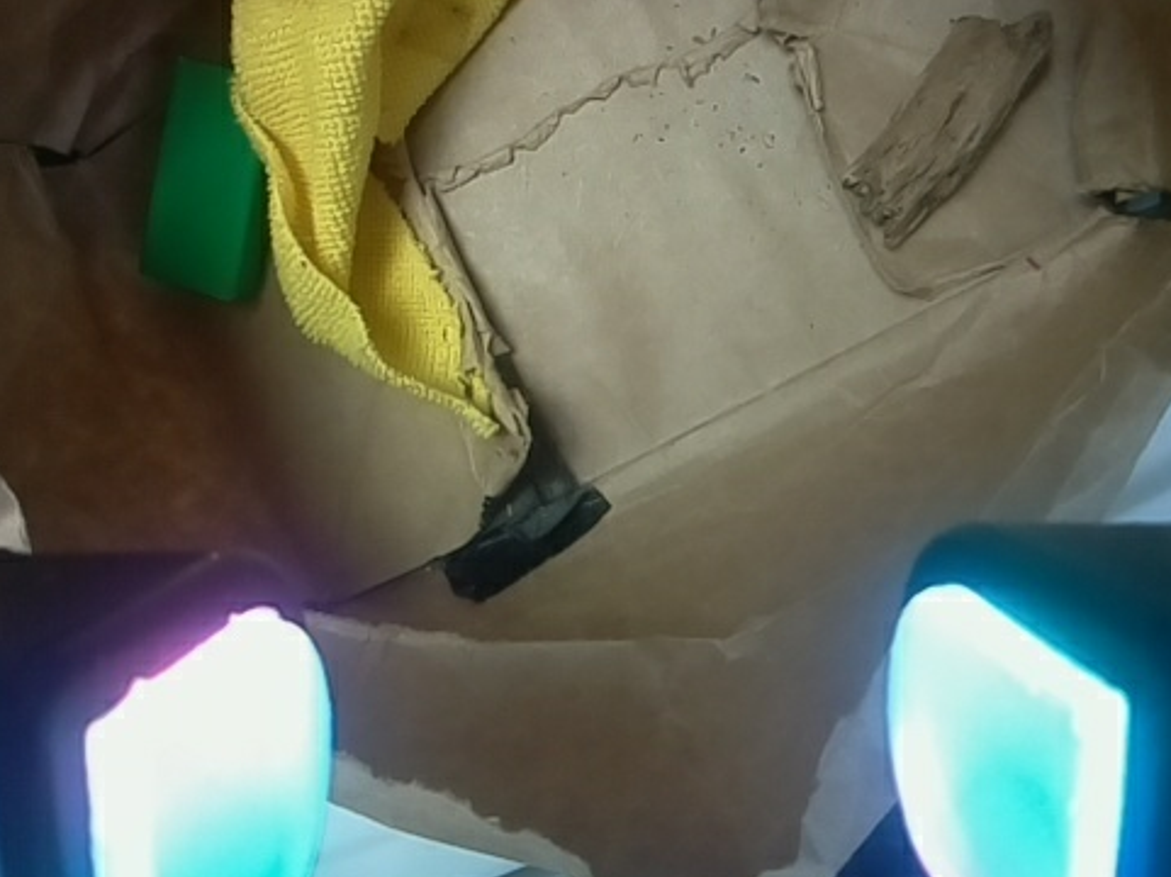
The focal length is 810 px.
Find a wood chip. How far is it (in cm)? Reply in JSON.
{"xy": [948, 127], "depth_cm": 20.4}
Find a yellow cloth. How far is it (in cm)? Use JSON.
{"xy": [378, 20], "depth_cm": 18.4}
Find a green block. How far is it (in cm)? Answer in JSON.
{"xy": [205, 183], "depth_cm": 21.3}
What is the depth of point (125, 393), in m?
0.212
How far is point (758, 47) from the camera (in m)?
0.213
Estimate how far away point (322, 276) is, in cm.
19.3
